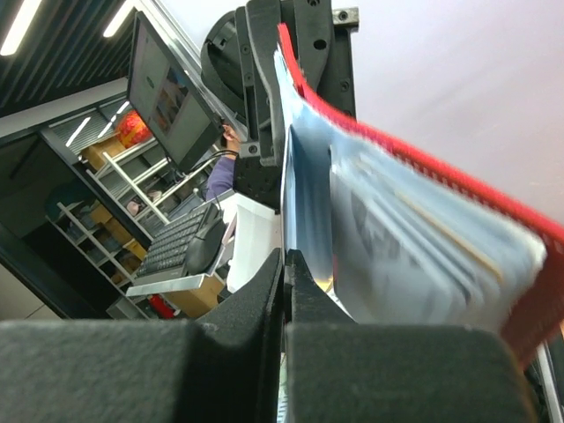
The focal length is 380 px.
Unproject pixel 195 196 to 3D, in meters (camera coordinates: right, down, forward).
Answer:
(-1.033, -0.186, 4.610)

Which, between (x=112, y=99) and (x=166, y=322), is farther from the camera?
(x=112, y=99)

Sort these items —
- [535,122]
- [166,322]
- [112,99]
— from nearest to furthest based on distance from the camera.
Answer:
[166,322], [535,122], [112,99]

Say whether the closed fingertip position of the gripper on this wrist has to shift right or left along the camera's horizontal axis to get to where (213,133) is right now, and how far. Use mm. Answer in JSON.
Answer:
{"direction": "left", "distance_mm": 107}

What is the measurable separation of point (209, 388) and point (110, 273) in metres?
4.87

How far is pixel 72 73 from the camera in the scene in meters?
4.09

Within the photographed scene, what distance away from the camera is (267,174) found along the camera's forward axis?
0.36 metres

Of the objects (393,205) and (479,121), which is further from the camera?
(479,121)

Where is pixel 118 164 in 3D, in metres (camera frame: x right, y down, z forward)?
(-1.782, -0.517, 4.237)

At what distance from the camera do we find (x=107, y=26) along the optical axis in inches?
154.13

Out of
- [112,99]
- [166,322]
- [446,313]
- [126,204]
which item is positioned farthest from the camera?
[112,99]

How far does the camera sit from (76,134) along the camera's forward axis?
435.1 centimetres

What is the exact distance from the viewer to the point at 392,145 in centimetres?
11.4

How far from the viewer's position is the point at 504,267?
0.10 m

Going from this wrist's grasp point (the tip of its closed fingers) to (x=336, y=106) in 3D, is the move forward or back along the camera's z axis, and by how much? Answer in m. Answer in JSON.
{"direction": "forward", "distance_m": 0.081}

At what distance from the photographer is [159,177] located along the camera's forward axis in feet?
14.74

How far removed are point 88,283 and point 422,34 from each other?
14.778ft

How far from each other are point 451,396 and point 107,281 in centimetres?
482.7

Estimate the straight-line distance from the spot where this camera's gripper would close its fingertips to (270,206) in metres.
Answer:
0.24

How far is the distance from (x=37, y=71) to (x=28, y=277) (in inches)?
75.37

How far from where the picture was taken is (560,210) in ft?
1.93

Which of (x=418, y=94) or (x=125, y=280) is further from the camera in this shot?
(x=125, y=280)

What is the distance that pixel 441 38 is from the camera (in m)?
0.54

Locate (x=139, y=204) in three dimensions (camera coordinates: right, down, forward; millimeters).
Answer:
(-1594, -85, 4353)

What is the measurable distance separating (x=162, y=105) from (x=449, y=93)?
1.588 ft

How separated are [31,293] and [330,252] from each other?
4.20 meters

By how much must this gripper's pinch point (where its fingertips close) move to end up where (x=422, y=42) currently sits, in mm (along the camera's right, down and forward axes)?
(206, -269, 398)
